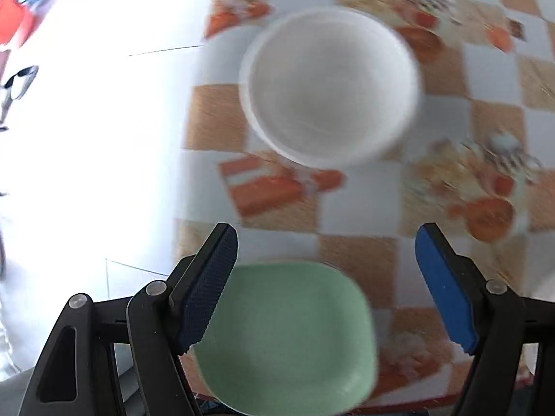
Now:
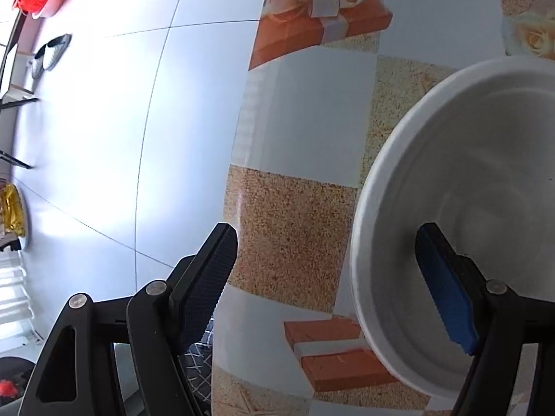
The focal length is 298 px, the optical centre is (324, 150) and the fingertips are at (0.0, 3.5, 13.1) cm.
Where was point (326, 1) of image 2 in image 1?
[239, 7]
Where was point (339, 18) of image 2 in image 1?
[245, 12]
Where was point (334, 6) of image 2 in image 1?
[243, 8]
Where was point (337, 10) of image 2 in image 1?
[244, 9]
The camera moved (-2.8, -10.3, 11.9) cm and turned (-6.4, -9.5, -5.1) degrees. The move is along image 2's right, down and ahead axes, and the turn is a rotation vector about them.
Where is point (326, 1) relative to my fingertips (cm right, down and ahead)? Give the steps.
Match in image 1: (239, 7)
Lens distortion: too large to triangulate
Depth: about 13.8 cm
Right of the camera: about 0.1 cm
Down from the camera: about -7.5 cm
From the fingertips = (right, down, depth) - fingertips = (0.1, -7.5, 13.8) - (0.0, 3.5, 13.1) = (0.1, -11.0, 0.7) cm
Would the fingertips close on that exact spot? no
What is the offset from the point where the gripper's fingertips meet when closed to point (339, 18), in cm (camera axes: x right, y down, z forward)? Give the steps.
Match in image 1: (245, 12)
Lens distortion: too large to triangulate
Depth: about 13.6 cm
Right of the camera: about 0.7 cm
Down from the camera: about -6.5 cm
From the fingertips = (right, down, depth) - fingertips = (0.7, -6.5, 13.6) - (0.0, 3.5, 13.1) = (0.7, -10.0, 0.5) cm
Would the fingertips close on that exact spot? no
